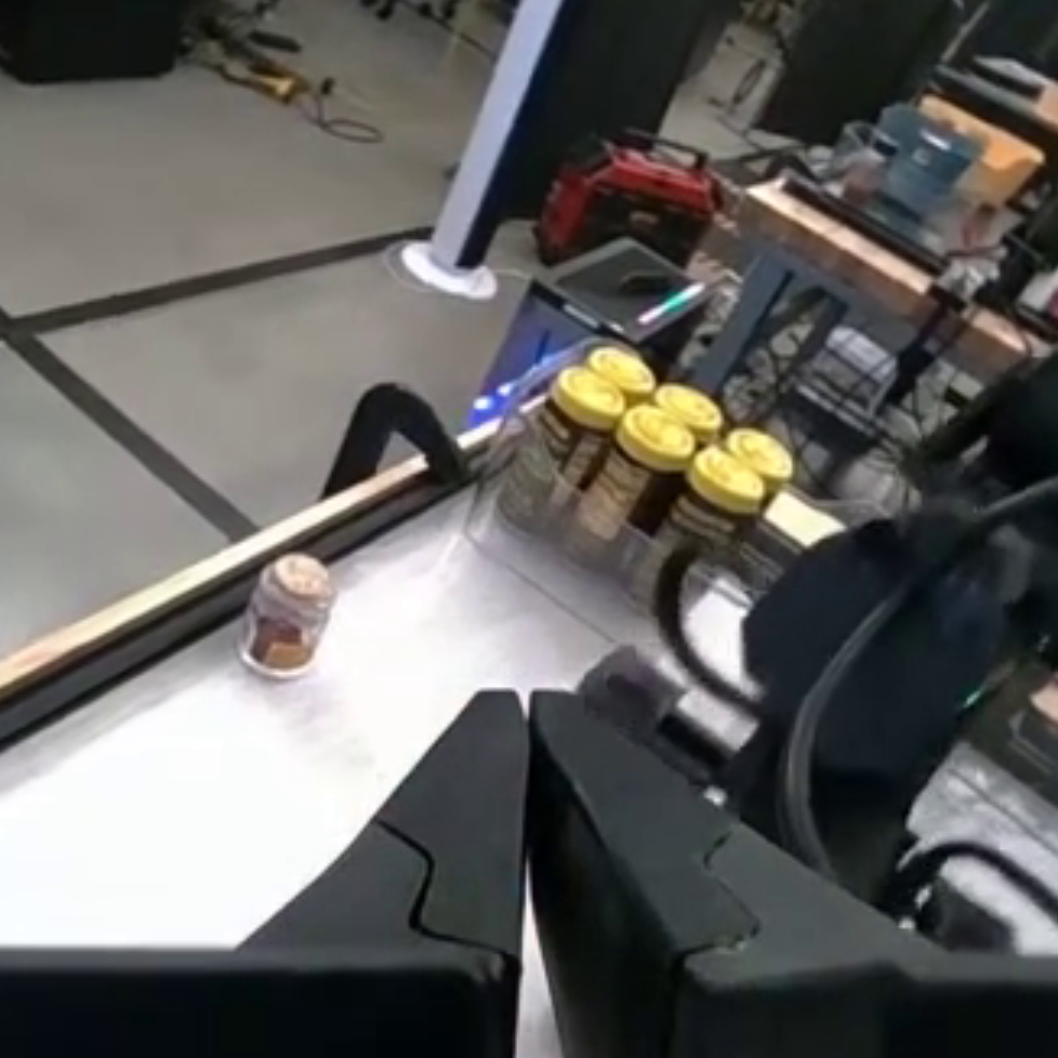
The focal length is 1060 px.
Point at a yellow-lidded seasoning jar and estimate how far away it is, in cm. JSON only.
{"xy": [563, 452], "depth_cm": 68.5}
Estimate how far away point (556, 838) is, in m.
0.085
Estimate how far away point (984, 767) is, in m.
0.707
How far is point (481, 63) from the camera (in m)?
5.115
